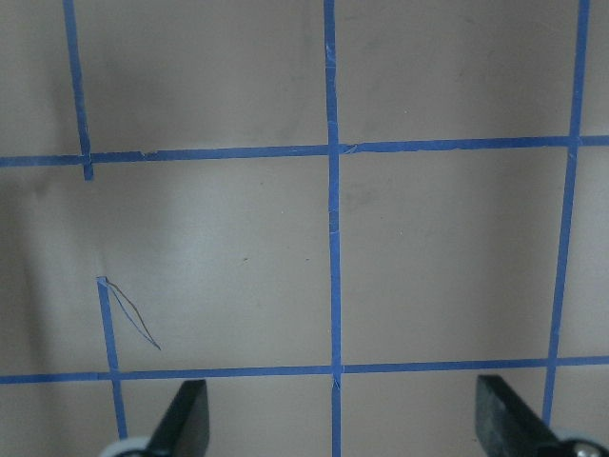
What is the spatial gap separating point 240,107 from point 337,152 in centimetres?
10.5

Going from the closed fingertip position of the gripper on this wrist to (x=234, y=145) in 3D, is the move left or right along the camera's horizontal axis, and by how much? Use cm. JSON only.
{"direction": "left", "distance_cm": 8.3}

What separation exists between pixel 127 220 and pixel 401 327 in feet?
1.02

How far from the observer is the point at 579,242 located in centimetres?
46.0

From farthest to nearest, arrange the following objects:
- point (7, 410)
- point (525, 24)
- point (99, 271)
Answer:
point (7, 410)
point (99, 271)
point (525, 24)

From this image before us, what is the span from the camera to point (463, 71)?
0.42 meters

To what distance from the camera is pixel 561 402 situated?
1.639 feet

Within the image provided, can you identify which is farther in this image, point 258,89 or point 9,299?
point 9,299

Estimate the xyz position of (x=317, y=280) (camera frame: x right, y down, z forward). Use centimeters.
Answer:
(1.1, 5.5, 46.8)

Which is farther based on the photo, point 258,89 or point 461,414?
point 461,414

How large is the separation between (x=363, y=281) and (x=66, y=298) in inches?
12.49

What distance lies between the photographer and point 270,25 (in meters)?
0.41

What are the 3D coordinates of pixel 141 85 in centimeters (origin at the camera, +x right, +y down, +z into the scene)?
(-15.9, -13.8, 42.6)

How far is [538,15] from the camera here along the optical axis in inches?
16.27

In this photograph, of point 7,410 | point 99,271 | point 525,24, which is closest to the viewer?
point 525,24

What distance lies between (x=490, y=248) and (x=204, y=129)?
31.6 cm

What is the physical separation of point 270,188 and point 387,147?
12.4 centimetres

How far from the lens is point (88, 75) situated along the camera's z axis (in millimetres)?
424

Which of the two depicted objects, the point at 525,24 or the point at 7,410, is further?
the point at 7,410

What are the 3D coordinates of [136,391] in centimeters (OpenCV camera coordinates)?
(-19.1, 18.3, 49.6)

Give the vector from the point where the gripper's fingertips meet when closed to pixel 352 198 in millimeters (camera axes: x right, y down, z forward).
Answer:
(35, -88, 290)

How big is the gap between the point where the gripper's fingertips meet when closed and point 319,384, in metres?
0.35

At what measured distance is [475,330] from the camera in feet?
1.58

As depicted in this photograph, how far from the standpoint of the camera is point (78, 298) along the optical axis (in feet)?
1.55

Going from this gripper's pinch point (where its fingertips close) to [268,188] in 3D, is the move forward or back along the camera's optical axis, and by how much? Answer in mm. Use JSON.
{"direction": "forward", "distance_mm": 287}

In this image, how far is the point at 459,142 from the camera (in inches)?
17.25

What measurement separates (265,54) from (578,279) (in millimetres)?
396
